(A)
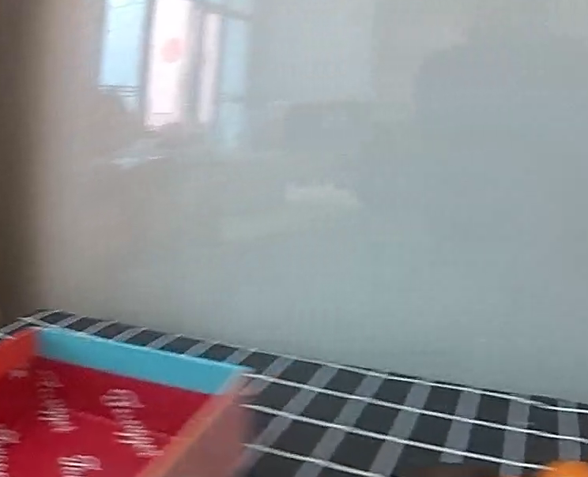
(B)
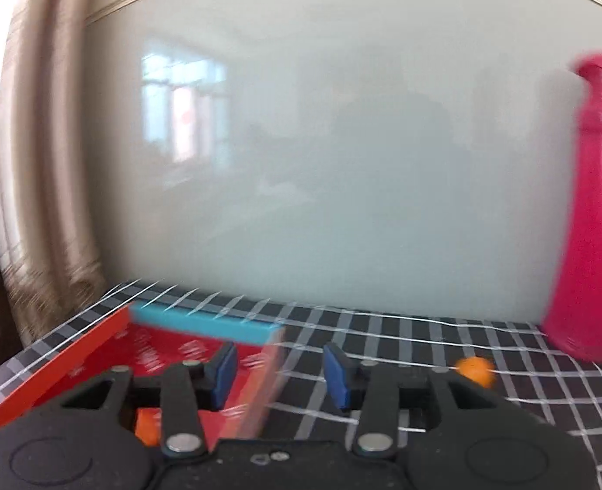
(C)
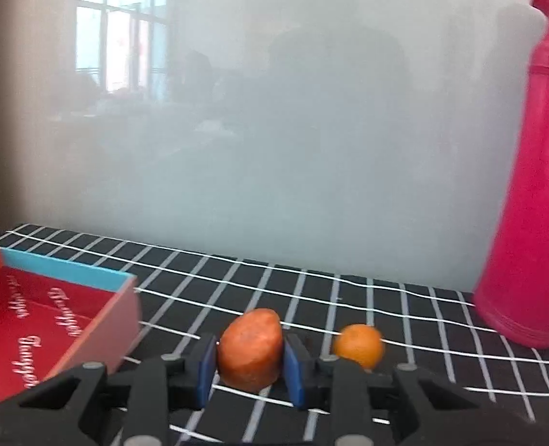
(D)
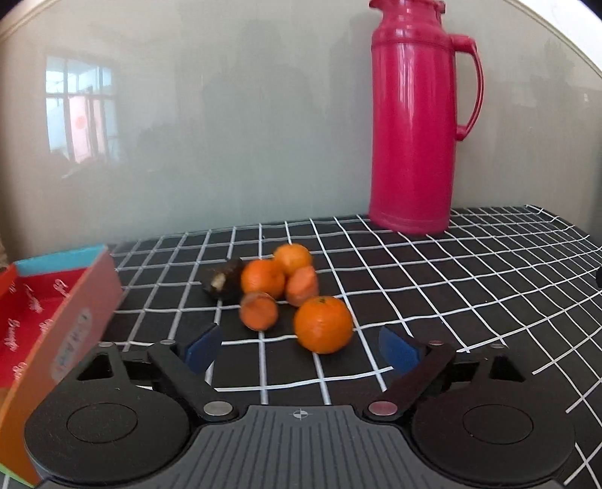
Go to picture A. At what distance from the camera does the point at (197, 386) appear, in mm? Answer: 344 millimeters
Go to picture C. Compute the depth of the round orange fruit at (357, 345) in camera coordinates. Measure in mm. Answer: 253 millimeters
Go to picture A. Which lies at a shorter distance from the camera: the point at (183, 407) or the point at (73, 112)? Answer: the point at (183, 407)
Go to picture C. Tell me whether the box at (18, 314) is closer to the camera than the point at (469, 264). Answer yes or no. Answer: yes
